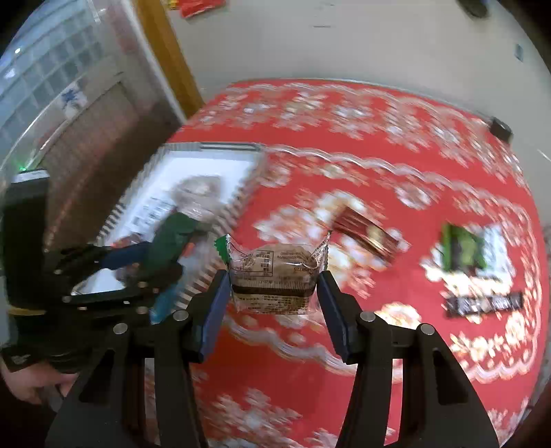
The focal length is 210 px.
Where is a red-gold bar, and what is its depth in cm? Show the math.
Position in the image: (367, 234)
Edge pixels: (359, 245), (373, 222)
Span in pixels = √((373 − 359)² + (245 − 222)²) = 27 px
Physical span ≈ 2.9 cm
Depth = focal length × physical span / span in pixels = 210 × 2.9 / 27 = 22.6 cm
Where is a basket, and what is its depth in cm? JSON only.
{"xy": [207, 152], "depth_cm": 33.6}
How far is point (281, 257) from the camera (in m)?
0.12
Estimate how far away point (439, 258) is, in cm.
18.8
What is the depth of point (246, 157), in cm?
31.5
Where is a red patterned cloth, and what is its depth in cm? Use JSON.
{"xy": [379, 145], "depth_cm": 29.4}
